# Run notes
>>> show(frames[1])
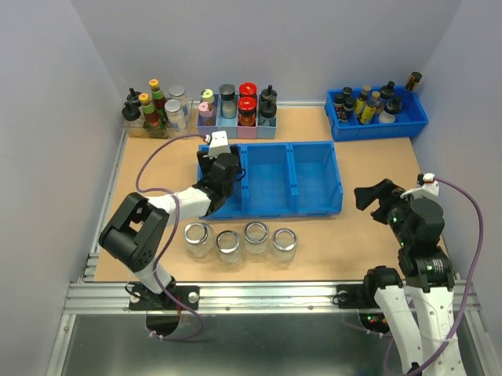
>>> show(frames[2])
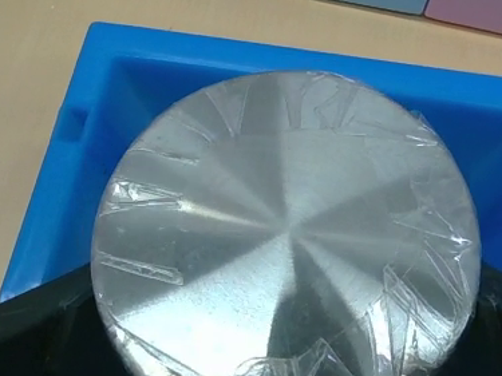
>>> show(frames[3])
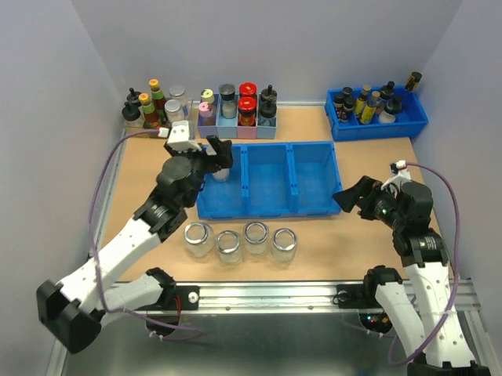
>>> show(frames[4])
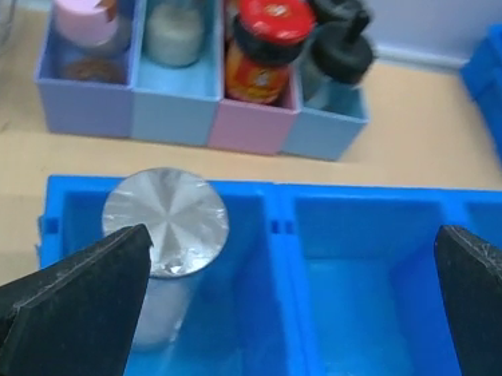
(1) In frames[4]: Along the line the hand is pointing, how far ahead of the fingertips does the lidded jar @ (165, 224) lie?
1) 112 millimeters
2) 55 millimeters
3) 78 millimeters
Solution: 3
